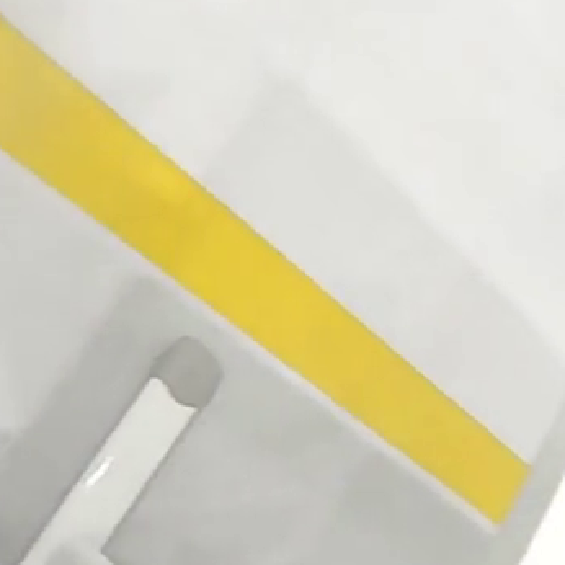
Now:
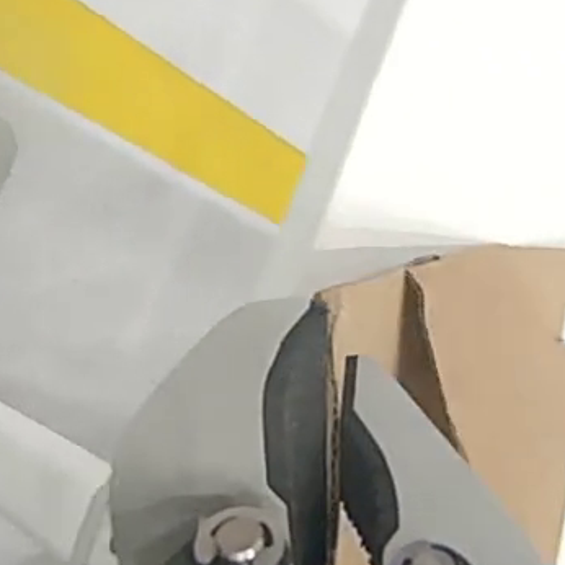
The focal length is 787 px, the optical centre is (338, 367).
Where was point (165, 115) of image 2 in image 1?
[350, 367]
